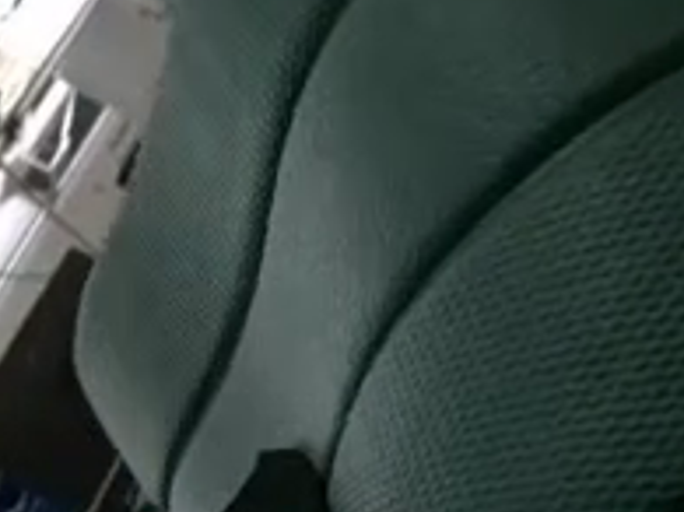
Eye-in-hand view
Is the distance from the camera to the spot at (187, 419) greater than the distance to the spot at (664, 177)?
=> Yes
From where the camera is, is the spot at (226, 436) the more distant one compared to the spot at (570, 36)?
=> Yes
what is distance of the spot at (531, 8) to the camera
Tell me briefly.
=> The depth of the spot at (531, 8) is 10.0 cm.
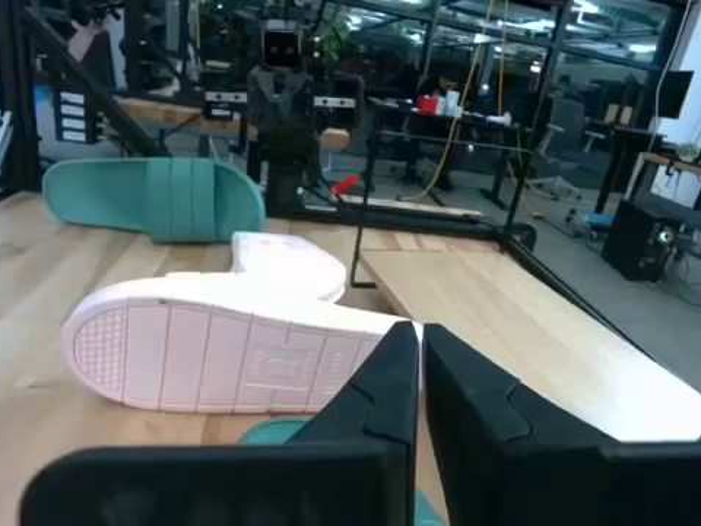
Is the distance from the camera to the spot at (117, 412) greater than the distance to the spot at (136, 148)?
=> No
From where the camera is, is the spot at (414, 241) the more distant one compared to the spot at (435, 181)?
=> No
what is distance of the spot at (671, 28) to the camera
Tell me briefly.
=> The depth of the spot at (671, 28) is 413.3 cm.
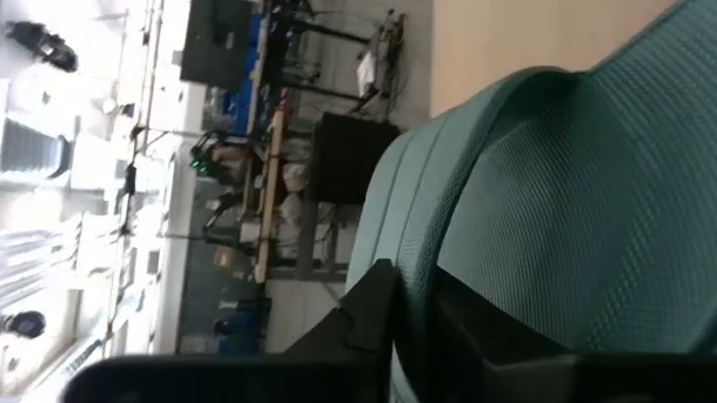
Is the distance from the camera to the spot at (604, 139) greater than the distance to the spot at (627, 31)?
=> No
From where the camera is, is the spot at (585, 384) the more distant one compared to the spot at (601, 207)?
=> No
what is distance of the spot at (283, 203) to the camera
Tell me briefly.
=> The depth of the spot at (283, 203) is 288.9 cm.
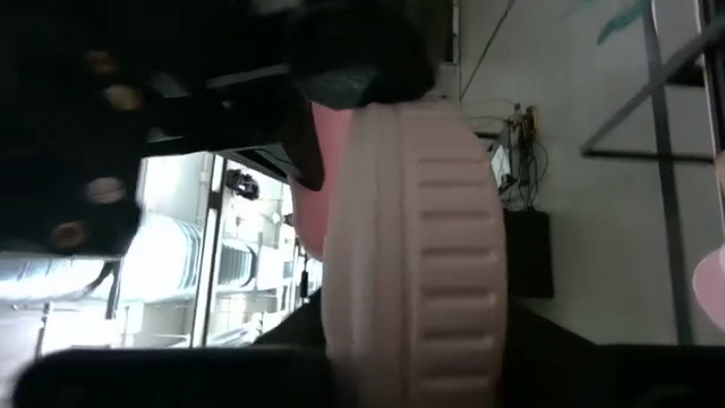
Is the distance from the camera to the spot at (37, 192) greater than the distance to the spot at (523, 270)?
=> No
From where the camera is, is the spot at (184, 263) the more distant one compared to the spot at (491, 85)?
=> No
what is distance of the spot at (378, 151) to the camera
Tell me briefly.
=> The depth of the spot at (378, 151) is 6.7 cm.
